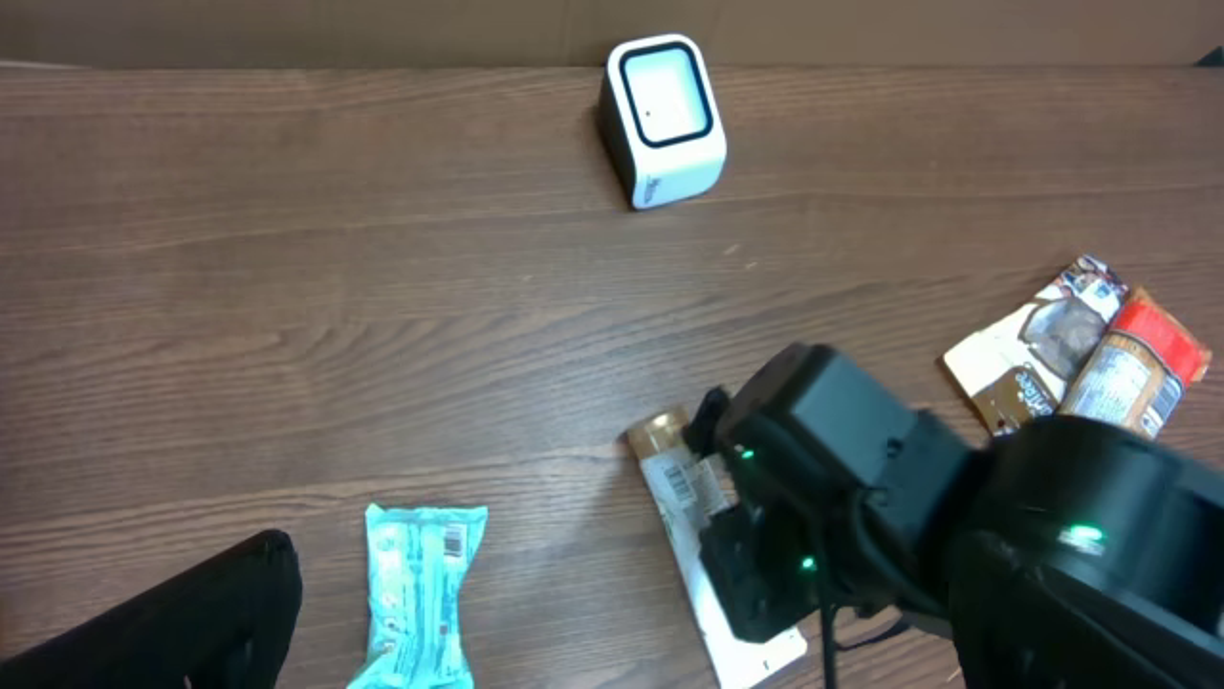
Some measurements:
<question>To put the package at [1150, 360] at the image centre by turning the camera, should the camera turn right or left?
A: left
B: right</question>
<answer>B: right</answer>
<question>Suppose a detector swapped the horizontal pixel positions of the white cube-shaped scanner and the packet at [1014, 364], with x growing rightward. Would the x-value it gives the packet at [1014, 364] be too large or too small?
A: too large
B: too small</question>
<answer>B: too small</answer>
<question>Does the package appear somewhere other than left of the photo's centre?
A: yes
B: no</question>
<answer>A: yes</answer>
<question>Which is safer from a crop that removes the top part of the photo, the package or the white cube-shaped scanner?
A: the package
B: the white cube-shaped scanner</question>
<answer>A: the package</answer>
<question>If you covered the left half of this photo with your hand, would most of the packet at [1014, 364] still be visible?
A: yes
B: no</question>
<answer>A: yes</answer>
